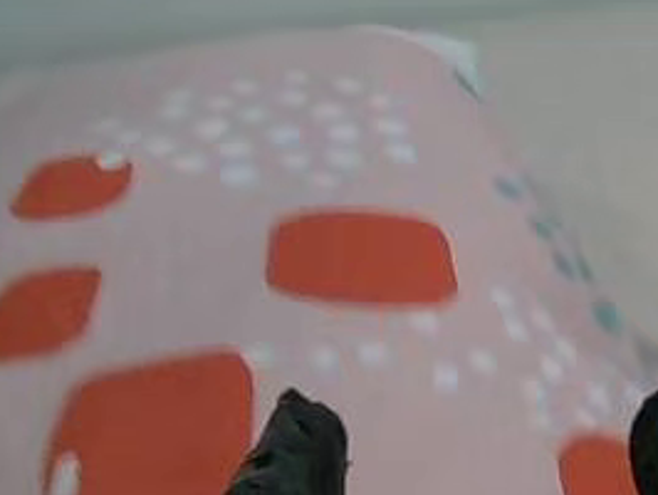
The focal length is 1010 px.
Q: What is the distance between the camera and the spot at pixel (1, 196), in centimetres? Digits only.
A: 37.4
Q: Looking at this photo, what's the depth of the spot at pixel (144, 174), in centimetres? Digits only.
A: 37.8
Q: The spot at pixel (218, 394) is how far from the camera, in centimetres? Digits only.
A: 26.6
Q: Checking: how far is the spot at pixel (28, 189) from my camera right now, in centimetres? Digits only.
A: 37.6
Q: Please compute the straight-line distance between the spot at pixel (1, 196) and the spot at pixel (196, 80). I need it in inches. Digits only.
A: 4.5
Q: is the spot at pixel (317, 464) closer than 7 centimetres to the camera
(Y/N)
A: N
